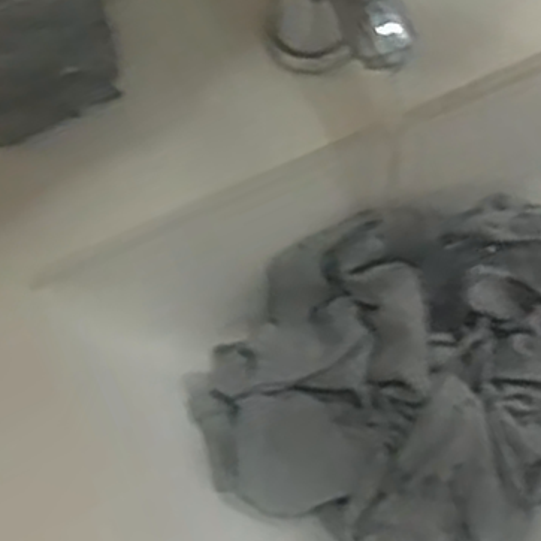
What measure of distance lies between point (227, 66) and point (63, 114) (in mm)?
93

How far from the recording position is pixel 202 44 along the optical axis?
0.62 meters

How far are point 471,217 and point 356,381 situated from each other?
0.12 metres

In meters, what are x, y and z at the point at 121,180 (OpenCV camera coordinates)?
(-0.080, -0.049, 0.606)

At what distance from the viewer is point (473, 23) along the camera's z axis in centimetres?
62.7

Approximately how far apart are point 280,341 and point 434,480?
12.4cm

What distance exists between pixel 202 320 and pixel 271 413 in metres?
0.08

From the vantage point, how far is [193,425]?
656 millimetres

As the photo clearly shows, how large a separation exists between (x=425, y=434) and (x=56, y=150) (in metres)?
0.25

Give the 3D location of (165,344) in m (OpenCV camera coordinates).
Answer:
(-0.061, 0.043, 0.655)

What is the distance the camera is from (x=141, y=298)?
25.29 inches

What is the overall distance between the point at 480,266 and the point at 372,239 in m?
0.07

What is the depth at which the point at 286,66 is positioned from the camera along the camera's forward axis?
24.16 inches

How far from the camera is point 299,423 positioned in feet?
2.07

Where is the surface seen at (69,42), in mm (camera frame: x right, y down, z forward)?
(-109, -124, 606)

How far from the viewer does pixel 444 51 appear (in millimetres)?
624

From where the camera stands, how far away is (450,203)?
26.02 inches

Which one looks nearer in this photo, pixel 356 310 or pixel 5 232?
pixel 5 232

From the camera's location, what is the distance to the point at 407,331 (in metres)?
0.62
